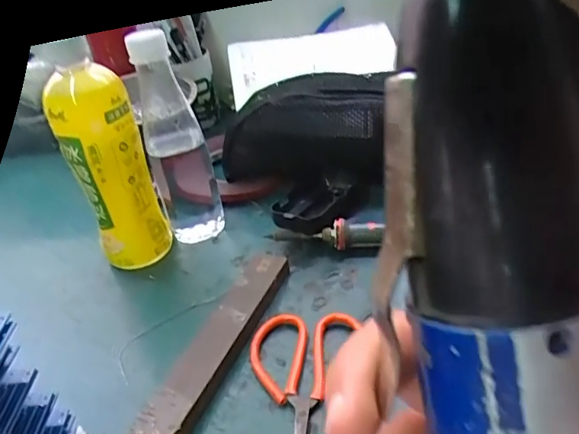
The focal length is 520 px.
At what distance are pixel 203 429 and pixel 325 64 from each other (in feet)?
1.389

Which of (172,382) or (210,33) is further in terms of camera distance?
(210,33)

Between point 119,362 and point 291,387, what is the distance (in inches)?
5.22

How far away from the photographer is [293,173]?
540 millimetres

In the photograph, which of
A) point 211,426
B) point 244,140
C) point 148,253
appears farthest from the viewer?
point 244,140

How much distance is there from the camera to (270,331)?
0.393 metres

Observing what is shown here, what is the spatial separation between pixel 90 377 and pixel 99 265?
0.431ft

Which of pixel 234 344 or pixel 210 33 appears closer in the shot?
pixel 234 344

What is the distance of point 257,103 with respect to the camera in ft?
1.690

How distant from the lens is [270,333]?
1.285 feet

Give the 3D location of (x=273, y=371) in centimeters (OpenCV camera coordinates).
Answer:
(-1.1, 10.7, 36.4)

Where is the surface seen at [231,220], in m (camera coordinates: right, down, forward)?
(-0.057, 0.003, 0.514)

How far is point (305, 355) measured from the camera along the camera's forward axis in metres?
0.372

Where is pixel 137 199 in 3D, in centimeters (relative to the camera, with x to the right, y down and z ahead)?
(-13.0, -1.5, 44.7)

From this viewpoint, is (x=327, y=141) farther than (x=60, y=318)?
Yes

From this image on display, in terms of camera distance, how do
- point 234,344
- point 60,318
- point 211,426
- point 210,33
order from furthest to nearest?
1. point 210,33
2. point 60,318
3. point 234,344
4. point 211,426

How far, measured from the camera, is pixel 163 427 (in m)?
0.320

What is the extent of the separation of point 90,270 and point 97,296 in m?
0.038

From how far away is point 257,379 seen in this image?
358 mm

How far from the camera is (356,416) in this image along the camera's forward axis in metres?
0.109

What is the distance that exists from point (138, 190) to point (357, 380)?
1.199ft

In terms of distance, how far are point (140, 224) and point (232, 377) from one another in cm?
16.7

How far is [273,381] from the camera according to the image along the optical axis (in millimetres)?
350
